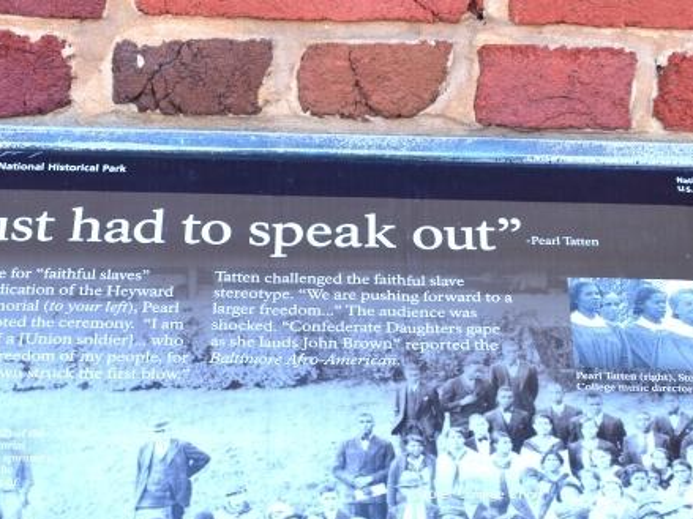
Estimate the distance between the camera and the red brick at 554,87. Round it.
Approximately 9 ft
how far away is pixel 474,513 from the camera in this shot
Round it.
Approximately 7 ft
distance from camera to pixel 586,395? Round it.
Approximately 8 ft
I want to know how far pixel 586,395 is from the red brick at 554,87. Round it.
Approximately 2 ft
